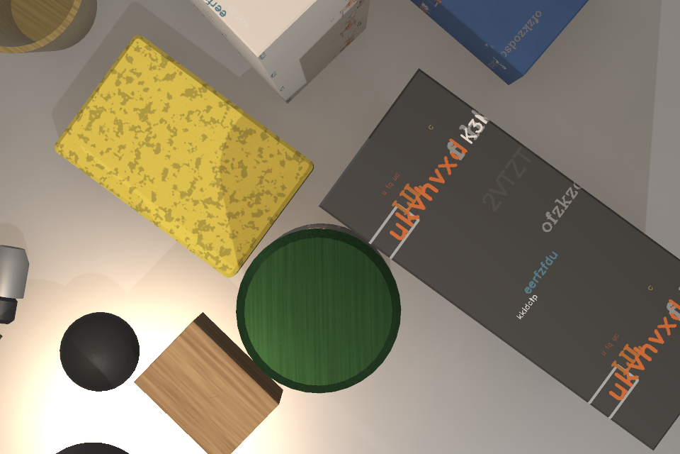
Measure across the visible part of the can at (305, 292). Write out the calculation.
True size ≈ 7.3 cm
Opposite edges: (270, 244), (367, 377)
Size in the image = √((367 - 270)² + (377 - 244)²) = 165 px
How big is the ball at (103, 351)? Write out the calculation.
True size ≈ 3.9 cm
Opposite edges: (59, 351), (139, 351)
Size in the image = 139 - 59 = 80 px
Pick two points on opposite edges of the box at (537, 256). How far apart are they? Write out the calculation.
True size ≈ 6.3 cm
Opposite edges: (486, 327), (586, 190)
Size in the image = √((586 - 486)² + (327 - 190)²) = 170 px
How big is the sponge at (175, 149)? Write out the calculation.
True size ≈ 11.1 cm
Opposite edges: (94, 90), (273, 222)
Size in the image = √((273 - 94)² + (222 - 90)²) = 222 px
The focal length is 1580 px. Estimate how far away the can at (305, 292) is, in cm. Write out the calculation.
Distance from the camera = focal length × true size / size in the image = 1580 × 7.3 / 165 = 69.9 cm
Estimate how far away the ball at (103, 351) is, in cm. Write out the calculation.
Distance from the camera = focal length × true size / size in the image = 1580 × 3.9 / 80 = 77.0 cm
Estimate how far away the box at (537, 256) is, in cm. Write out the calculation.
Distance from the camera = focal length × true size / size in the image = 1580 × 6.3 / 170 = 58.6 cm
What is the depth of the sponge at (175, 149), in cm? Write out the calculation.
Distance from the camera = focal length × true size / size in the image = 1580 × 11.1 / 222 = 79.0 cm
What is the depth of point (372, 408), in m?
0.816
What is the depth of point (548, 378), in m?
0.816
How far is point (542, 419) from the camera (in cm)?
81.6
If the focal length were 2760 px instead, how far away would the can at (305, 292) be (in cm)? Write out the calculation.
Distance from the camera = focal length × true size / size in the image = 2760 × 7.3 / 165 = 122.1 cm
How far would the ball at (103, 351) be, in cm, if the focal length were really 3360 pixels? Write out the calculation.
Distance from the camera = focal length × true size / size in the image = 3360 × 3.9 / 80 = 163.8 cm
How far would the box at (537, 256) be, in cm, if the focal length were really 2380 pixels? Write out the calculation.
Distance from the camera = focal length × true size / size in the image = 2380 × 6.3 / 170 = 88.2 cm
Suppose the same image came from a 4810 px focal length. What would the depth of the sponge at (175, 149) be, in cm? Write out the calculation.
Distance from the camera = focal length × true size / size in the image = 4810 × 11.1 / 222 = 240.5 cm
